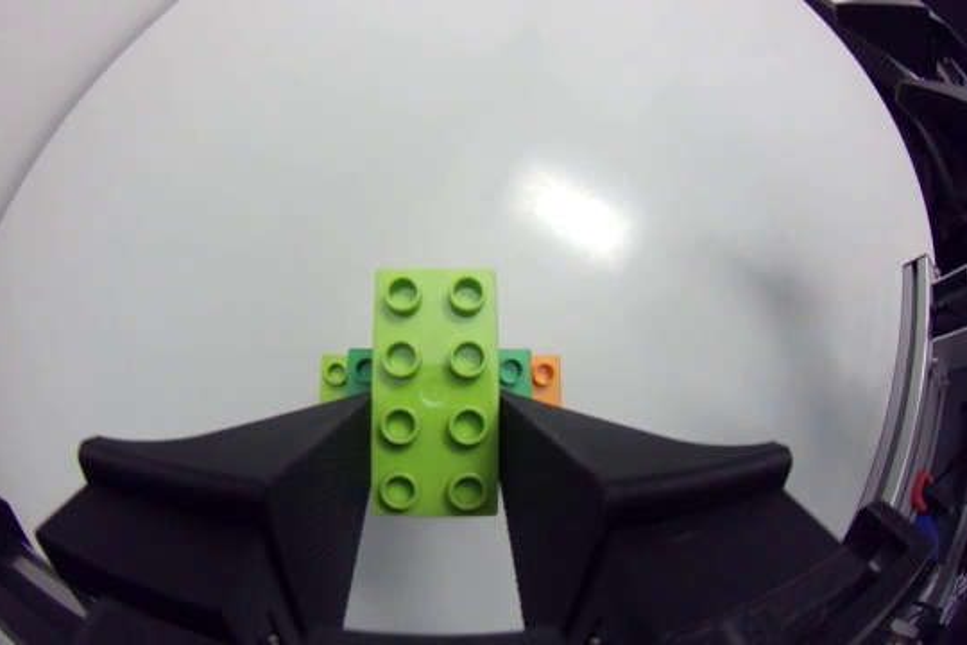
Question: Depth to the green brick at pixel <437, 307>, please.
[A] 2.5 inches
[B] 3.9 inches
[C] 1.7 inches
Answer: [B] 3.9 inches

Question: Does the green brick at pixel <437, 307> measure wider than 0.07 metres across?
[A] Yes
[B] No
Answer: [B] No

